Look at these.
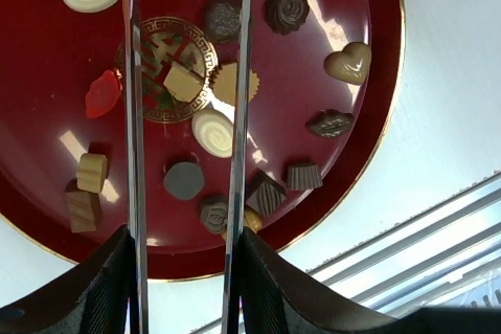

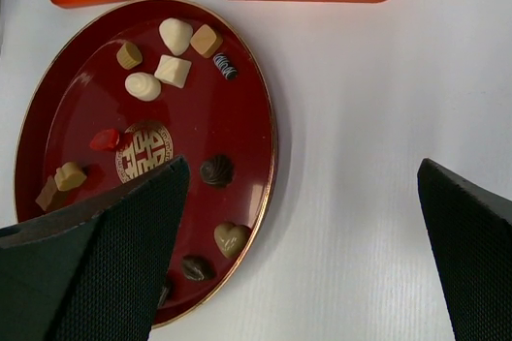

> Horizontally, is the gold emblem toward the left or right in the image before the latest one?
left
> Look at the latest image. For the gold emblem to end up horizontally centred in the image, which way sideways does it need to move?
right
